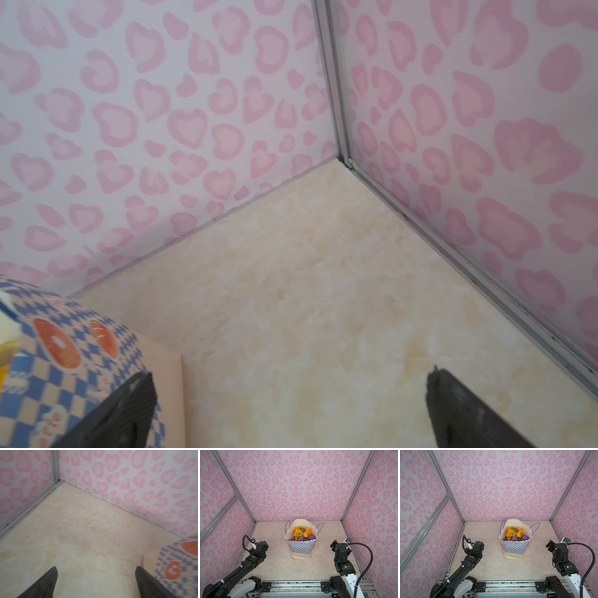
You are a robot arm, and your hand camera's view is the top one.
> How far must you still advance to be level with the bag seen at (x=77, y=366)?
9.5 cm
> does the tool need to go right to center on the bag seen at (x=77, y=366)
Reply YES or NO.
NO
